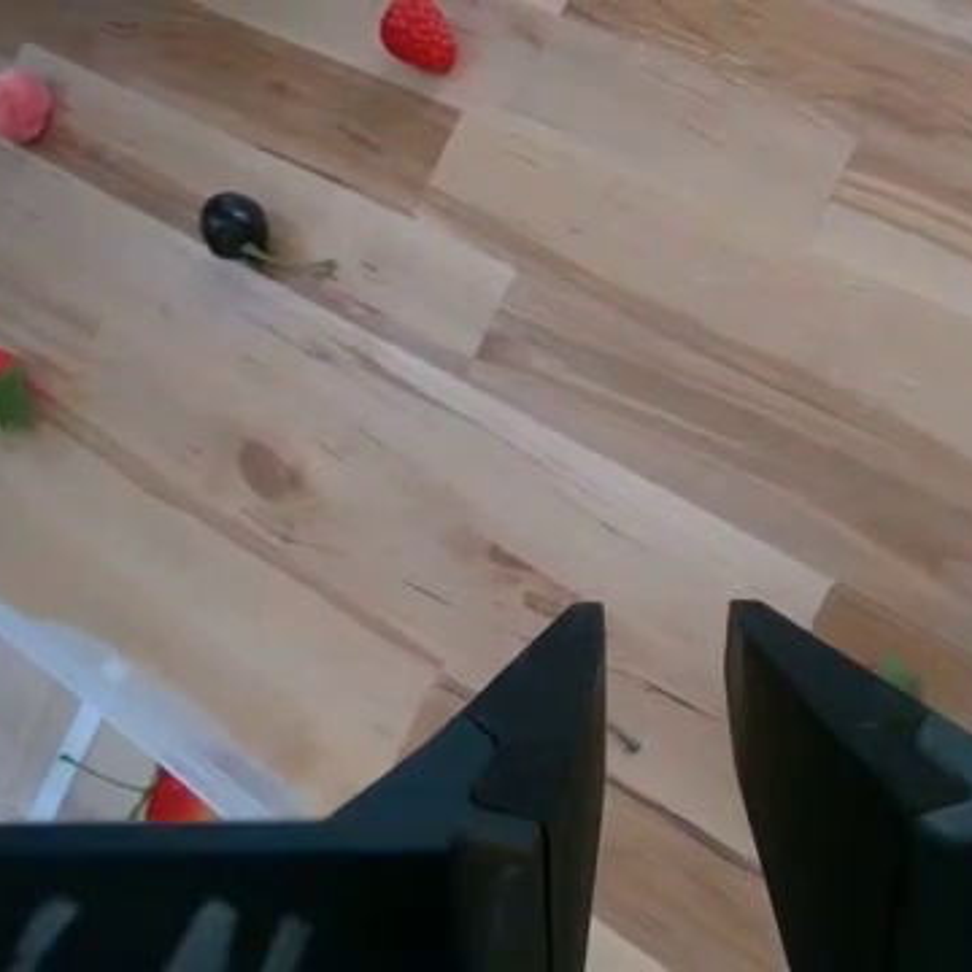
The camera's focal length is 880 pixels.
**Question:** Is the red strawberry located at (427,49) beyond where the jaws end up after a 500 mm advance along their pointing direction? Return a boolean.
**Answer:** False

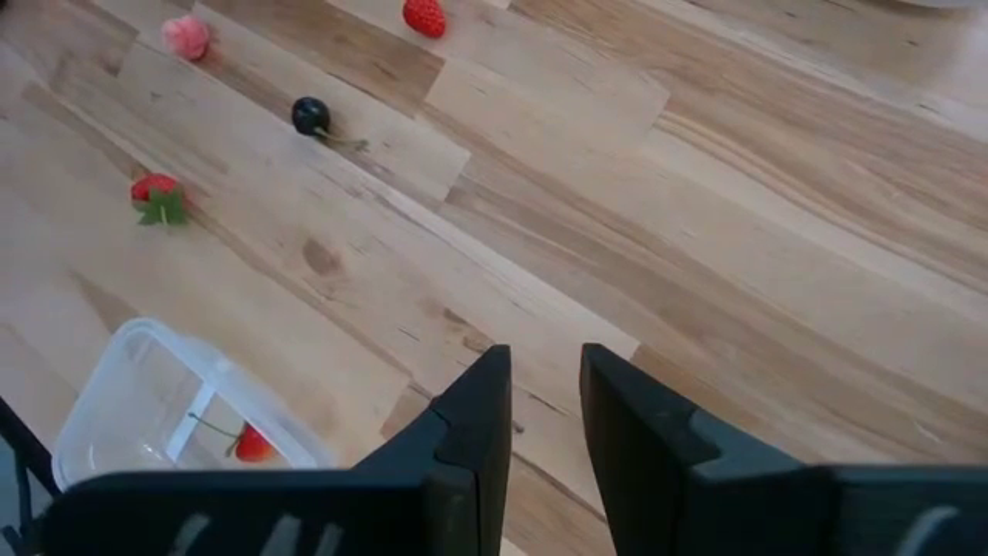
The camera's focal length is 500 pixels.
**Question:** Is the red strawberry located at (434,28) beyond where the jaws end up after a 600 mm advance along their pointing direction? Return a boolean.
**Answer:** False

